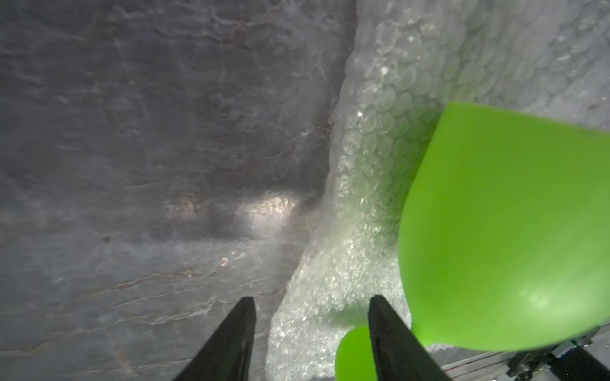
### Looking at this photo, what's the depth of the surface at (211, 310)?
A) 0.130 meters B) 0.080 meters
A

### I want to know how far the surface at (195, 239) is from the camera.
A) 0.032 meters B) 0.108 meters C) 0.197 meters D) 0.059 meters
B

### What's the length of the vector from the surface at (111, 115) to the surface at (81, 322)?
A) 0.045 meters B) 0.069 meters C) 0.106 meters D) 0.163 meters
C

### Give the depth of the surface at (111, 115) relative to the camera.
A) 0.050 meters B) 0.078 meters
B

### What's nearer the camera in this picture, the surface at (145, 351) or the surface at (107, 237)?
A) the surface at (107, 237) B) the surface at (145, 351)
A

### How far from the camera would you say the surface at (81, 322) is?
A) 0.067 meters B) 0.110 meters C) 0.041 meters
B

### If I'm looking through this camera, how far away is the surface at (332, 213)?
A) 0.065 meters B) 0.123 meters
B

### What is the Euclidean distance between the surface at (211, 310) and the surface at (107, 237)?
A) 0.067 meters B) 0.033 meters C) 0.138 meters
A

